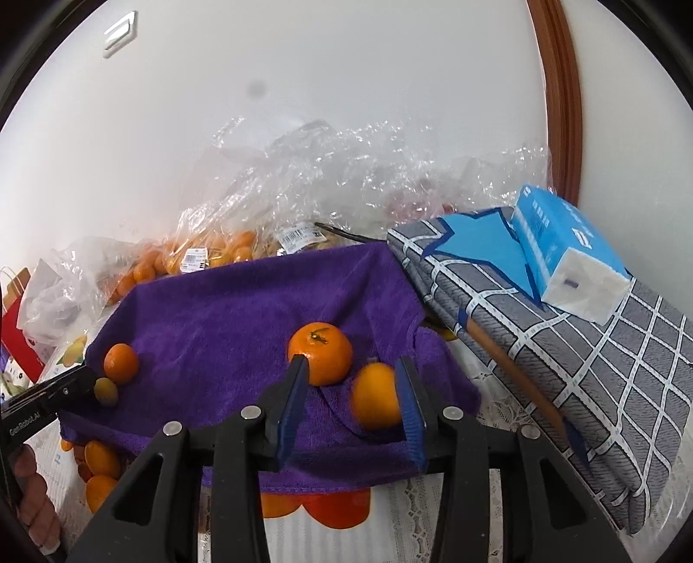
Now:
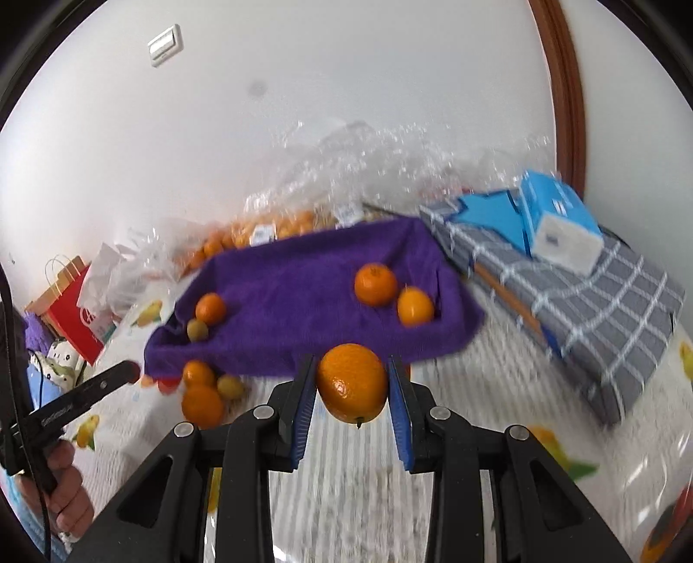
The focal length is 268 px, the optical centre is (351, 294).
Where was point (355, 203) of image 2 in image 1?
[305, 222]
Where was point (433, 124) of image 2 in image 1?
[409, 127]
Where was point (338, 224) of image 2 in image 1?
[281, 250]
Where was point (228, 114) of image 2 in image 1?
[169, 111]
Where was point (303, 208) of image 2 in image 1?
[243, 228]
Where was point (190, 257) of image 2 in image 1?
[116, 284]
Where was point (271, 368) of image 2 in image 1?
hidden
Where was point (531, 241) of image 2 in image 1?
[541, 283]
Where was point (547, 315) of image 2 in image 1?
[577, 407]
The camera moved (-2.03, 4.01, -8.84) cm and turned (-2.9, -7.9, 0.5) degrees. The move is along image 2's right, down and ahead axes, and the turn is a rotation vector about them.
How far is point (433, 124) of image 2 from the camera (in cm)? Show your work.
In image 1: (409, 127)
Lens distortion: too large to triangulate
Depth ≈ 40.8 cm
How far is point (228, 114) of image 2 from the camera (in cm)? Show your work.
In image 1: (169, 111)
Lens distortion: too large to triangulate
Depth ≈ 39.5 cm
